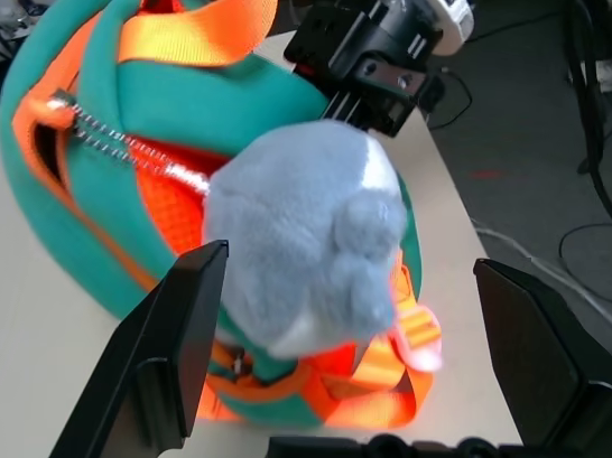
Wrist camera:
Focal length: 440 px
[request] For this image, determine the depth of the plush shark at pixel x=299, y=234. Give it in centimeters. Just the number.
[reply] 12.2
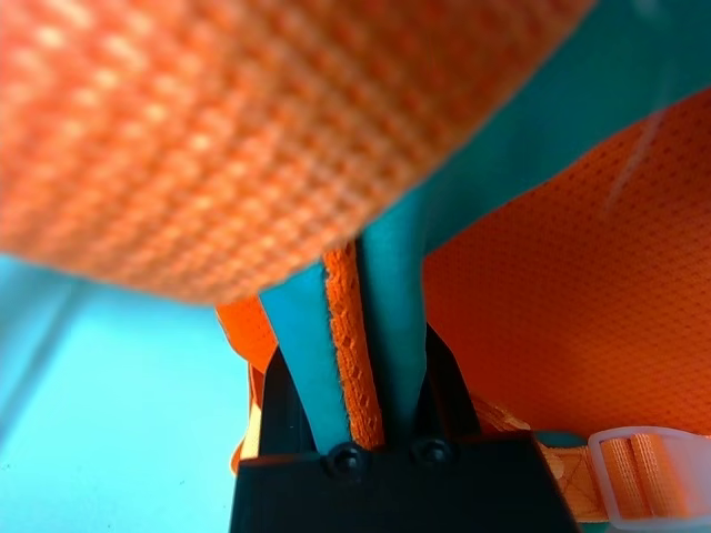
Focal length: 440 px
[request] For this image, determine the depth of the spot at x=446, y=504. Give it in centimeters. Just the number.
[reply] 6.6
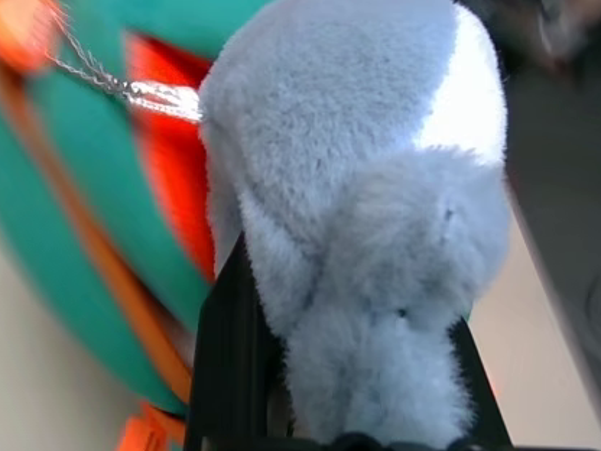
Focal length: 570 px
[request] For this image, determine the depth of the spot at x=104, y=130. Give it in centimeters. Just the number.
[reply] 12.8
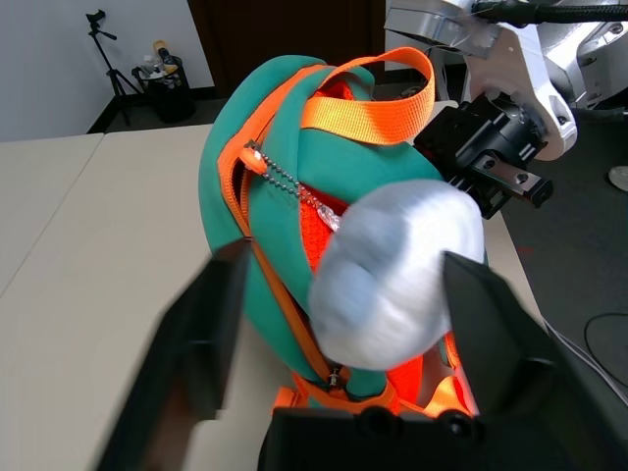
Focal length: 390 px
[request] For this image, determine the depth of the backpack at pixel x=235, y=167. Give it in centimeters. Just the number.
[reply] 17.6
